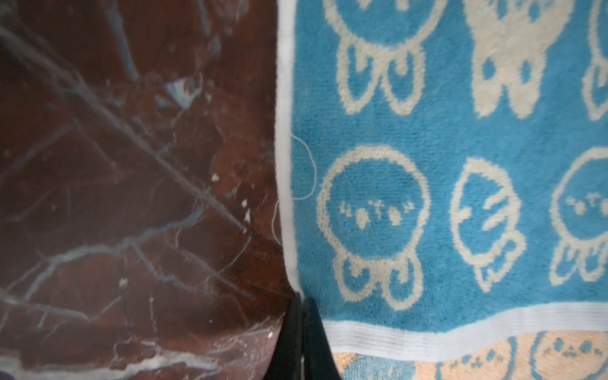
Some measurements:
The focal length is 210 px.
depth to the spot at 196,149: 3.4 in.
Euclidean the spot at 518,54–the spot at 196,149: 5.2 in.
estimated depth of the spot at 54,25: 3.0 in.
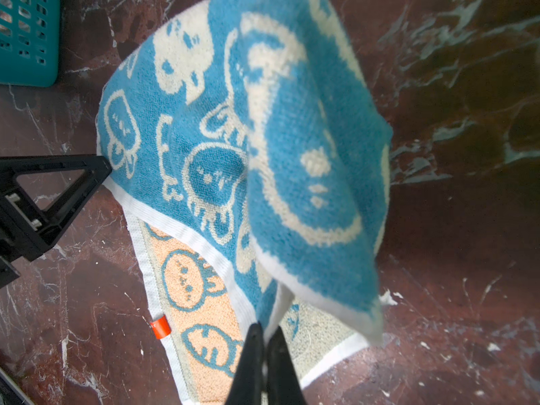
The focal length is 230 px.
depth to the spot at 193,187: 6.3 in.
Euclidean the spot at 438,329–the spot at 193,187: 6.6 in.
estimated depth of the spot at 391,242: 5.3 in.
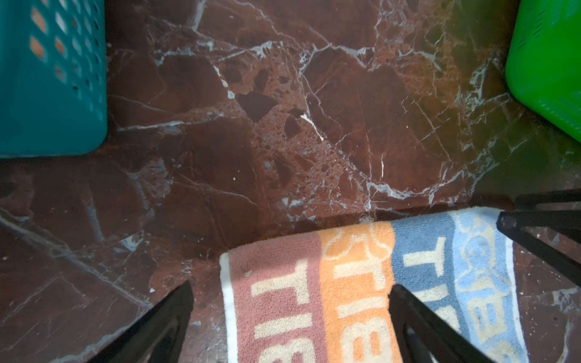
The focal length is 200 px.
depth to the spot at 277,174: 6.4 in.
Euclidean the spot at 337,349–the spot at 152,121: 8.2 in.
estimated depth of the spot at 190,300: 3.8 in.
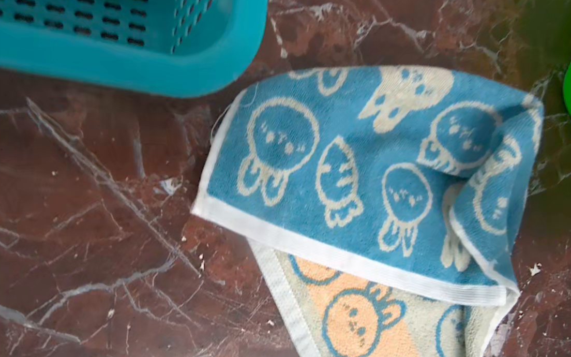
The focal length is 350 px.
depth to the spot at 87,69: 4.4 in.
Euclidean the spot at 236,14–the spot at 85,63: 2.2 in.
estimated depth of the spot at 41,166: 7.6 in.
